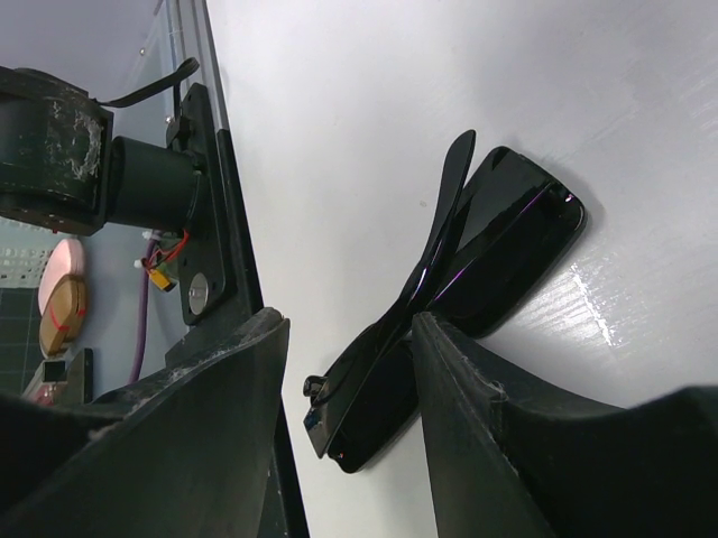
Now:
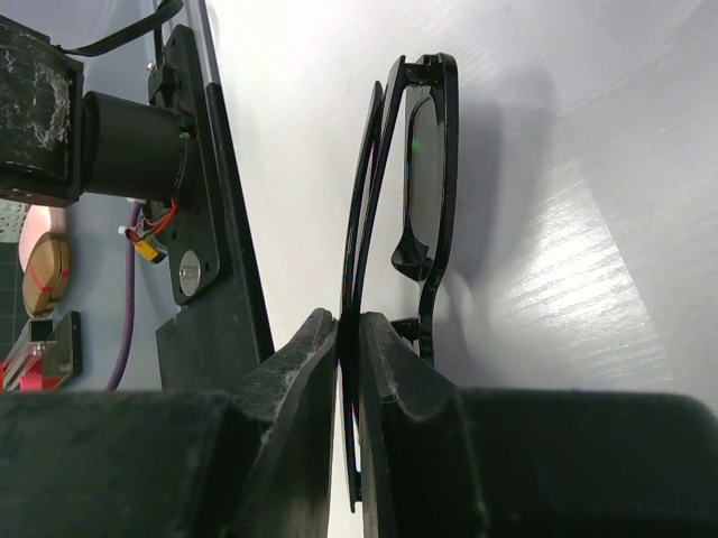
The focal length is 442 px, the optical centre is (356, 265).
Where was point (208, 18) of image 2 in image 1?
[220, 77]
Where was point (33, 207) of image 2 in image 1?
[55, 250]
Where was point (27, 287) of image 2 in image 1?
[44, 328]
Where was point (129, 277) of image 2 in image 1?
[142, 307]
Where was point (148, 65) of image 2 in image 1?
[167, 119]
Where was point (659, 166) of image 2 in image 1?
[571, 157]
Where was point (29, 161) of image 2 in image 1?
[65, 190]
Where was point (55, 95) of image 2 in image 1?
[90, 137]
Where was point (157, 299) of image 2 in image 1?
[167, 328]
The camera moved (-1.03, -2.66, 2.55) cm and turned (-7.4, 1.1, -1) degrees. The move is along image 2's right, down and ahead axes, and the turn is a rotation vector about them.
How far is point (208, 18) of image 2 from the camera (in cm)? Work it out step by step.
In image 1: (220, 77)
Lens distortion: small
With the camera's turn undone = (220, 77) rotated by (7.4, -1.1, 1) degrees = (205, 1)
Shift in y = 1 - 18 = -17 px
Pixels from centre = 1 - 265 = -264 px
Depth = (focal length * move down - pixels from centre * move ahead) / shift = (442 * (-2.66) - (-264) * 2.55) / (-17) = (-1175.72 - (-673.2)) / (-17) = -502.52 / (-17) = 29.6 cm
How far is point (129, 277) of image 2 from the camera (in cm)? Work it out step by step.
In image 1: (142, 307)
Lens distortion: small
With the camera's turn undone = (142, 307) rotated by (7.4, -1.1, 1) degrees = (132, 246)
Shift in y = 246 - 277 = -31 px
Pixels from centre = 246 - 265 = -19 px
Depth = (focal length * move down - pixels from centre * move ahead) / shift = (442 * (-2.66) - (-19) * 2.55) / (-31) = (-1175.72 - (-48.45)) / (-31) = -1127.27 / (-31) = 36.4 cm
